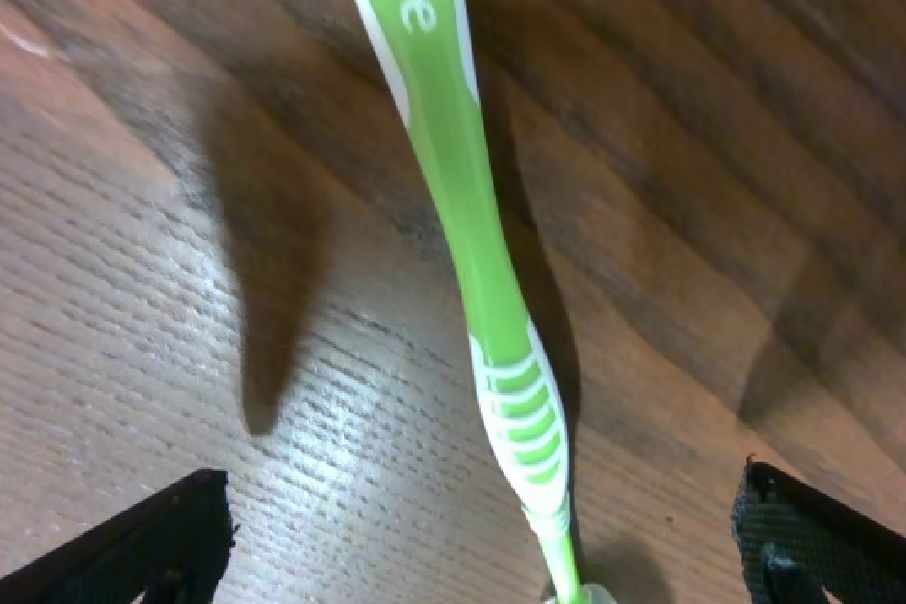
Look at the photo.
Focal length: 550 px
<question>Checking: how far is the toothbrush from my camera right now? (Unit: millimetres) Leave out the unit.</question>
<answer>67</answer>
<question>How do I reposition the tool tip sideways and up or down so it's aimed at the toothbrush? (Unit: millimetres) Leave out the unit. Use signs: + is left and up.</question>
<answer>(+6, +73)</answer>
